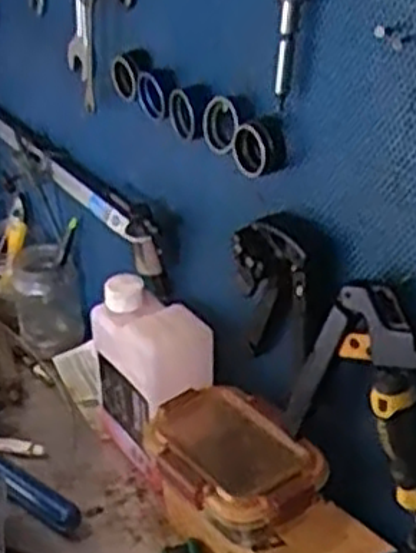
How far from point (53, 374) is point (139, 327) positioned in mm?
233

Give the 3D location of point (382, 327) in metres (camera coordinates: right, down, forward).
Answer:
(0.113, 0.035, 0.599)

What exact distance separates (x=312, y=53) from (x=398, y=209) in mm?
117

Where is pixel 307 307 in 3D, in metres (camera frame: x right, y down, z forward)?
(0.070, 0.023, 0.649)

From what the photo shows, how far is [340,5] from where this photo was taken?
0.585 meters

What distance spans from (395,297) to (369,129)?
10.9 cm

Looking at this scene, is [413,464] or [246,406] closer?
[413,464]

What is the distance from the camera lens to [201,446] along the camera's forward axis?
0.704 metres

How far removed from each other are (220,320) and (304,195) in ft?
0.523

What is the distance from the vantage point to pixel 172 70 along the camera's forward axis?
0.749 m

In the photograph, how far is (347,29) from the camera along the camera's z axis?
1.924 feet

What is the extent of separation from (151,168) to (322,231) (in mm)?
226

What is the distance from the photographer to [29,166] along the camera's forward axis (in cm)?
92.7

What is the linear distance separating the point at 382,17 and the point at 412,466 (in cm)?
27.9

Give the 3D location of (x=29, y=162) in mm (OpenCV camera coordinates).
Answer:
(-187, -118, 929)

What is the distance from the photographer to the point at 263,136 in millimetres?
651

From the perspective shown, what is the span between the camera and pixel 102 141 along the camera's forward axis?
2.817 ft

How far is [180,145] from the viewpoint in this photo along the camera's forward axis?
75.2 centimetres

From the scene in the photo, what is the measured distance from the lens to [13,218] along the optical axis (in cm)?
104.7
